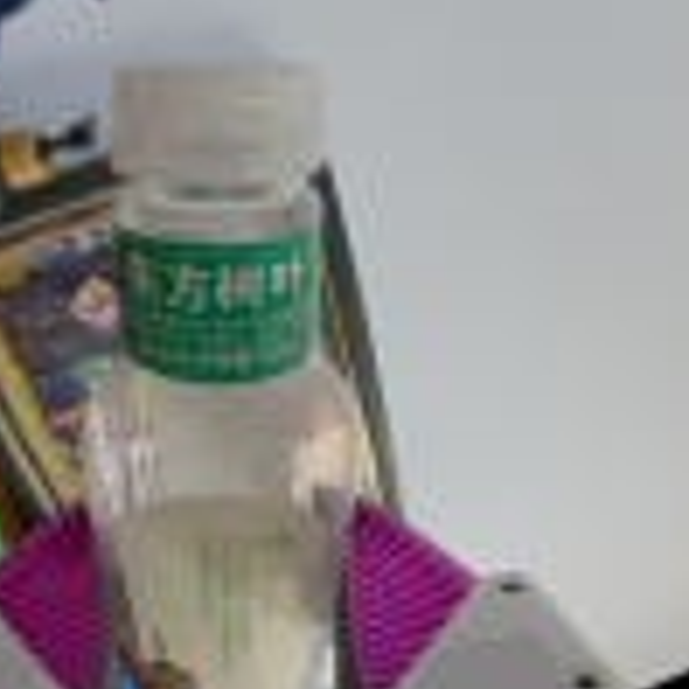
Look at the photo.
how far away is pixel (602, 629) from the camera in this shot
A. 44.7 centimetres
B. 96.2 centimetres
B
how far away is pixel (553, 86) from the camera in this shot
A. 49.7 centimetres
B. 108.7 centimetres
A
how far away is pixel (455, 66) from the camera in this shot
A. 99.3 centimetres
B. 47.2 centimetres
B
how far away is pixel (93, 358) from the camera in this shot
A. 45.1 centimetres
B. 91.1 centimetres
A
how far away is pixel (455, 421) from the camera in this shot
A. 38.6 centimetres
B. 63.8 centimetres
B
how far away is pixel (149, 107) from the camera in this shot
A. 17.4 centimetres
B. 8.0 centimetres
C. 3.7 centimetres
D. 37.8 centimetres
B
